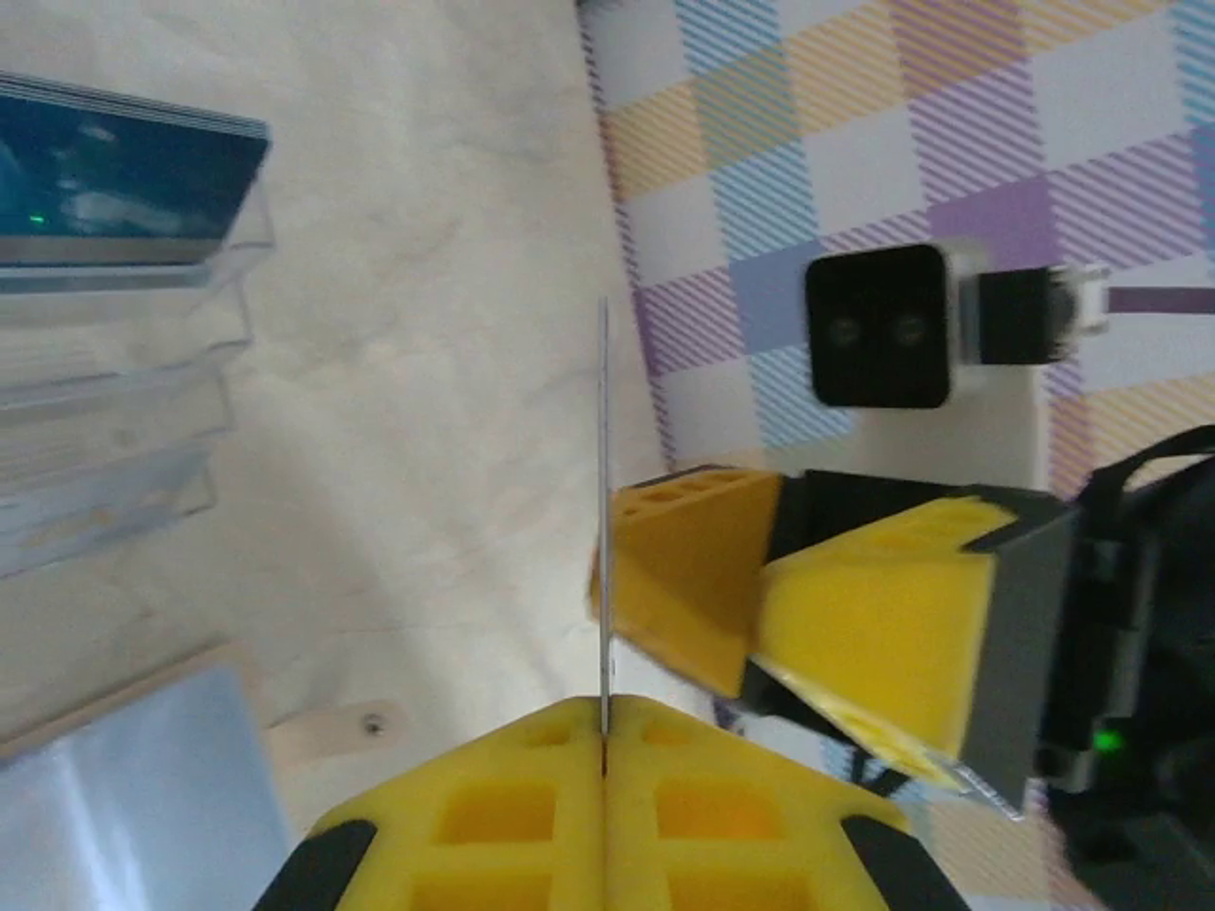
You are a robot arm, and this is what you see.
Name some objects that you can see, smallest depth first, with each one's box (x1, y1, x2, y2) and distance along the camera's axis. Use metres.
1. clear plastic holder: [0, 444, 216, 577], 0.226 m
2. clear plastic holder: [0, 368, 234, 531], 0.246 m
3. clear plastic holder: [0, 184, 273, 408], 0.264 m
4. checkered cloth: [581, 0, 1215, 911], 0.677 m

